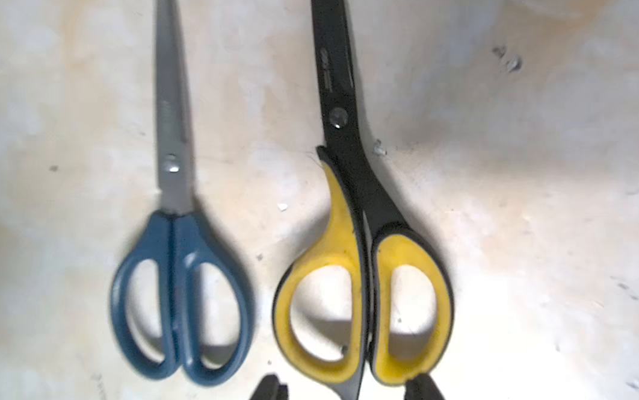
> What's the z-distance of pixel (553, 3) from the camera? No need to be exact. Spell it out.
Thirteen centimetres.
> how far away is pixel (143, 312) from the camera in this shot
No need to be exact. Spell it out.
Nineteen centimetres.
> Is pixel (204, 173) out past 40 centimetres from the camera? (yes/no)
No.
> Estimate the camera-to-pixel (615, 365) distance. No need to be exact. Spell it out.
Fourteen centimetres.
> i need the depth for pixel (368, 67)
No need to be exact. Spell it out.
Fifteen centimetres.
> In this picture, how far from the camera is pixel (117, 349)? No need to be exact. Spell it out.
Twenty centimetres.
